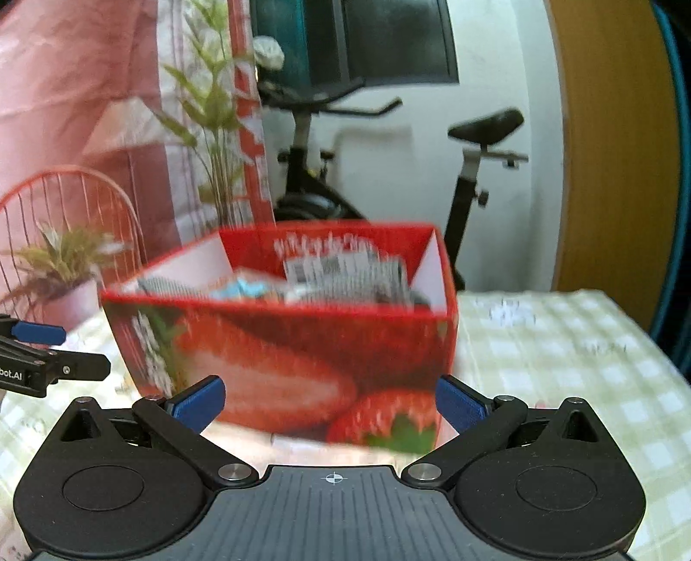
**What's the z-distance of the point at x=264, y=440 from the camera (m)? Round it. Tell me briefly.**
0.25 m from the camera.

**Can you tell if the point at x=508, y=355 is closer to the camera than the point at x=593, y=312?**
Yes

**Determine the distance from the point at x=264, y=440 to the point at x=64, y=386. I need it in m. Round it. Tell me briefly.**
Best guess: 0.32 m.

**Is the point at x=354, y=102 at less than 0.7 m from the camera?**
No

